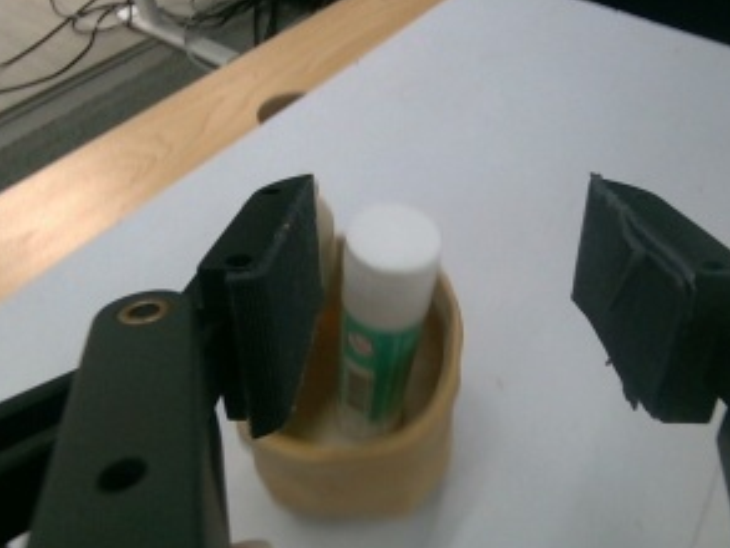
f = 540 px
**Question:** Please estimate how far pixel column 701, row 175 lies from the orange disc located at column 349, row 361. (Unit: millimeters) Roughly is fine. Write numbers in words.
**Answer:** No orange disc in this image

**Question:** Point to the glue stick.
**Answer:** column 384, row 322

